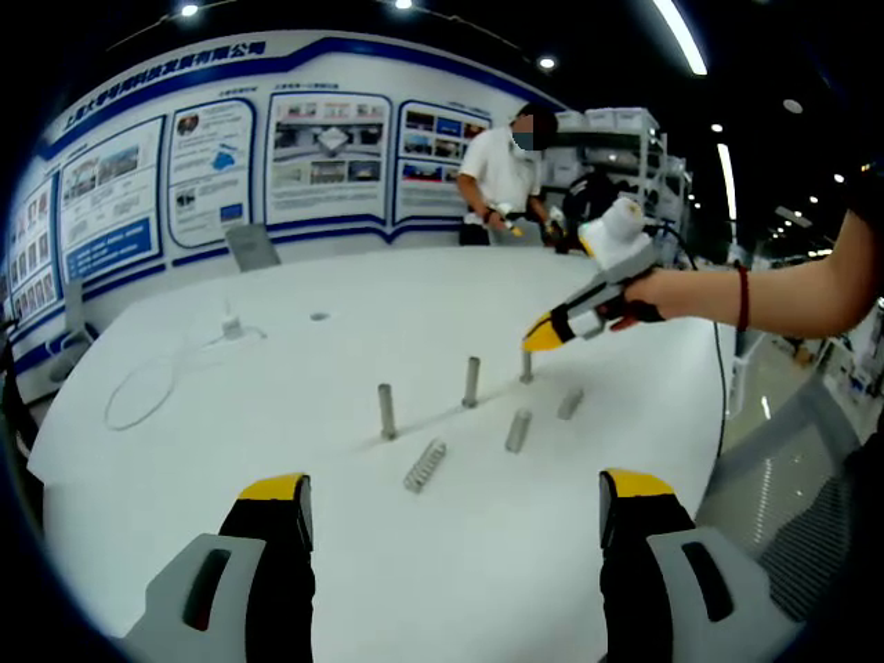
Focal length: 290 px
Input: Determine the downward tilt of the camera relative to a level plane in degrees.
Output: 25
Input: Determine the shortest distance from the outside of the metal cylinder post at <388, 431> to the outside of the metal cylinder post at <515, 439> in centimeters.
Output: 10.5
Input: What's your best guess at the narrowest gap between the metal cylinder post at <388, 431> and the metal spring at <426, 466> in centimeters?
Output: 3.5
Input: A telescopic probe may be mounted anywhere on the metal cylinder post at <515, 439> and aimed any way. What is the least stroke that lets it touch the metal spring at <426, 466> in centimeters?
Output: 5.8
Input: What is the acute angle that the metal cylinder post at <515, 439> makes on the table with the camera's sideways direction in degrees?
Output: 65
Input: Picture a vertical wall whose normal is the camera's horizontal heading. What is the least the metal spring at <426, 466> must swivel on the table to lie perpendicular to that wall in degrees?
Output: 25
